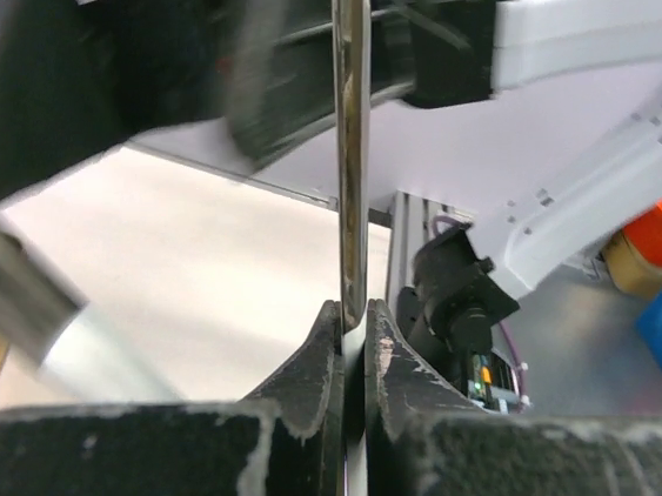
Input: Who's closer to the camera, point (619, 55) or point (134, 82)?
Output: Point (134, 82)
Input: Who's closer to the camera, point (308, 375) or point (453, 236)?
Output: Point (308, 375)
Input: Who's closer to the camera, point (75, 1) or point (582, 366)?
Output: Point (75, 1)
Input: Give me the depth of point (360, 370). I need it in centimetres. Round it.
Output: About 10 cm
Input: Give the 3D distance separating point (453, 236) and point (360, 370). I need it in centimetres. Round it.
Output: About 34 cm
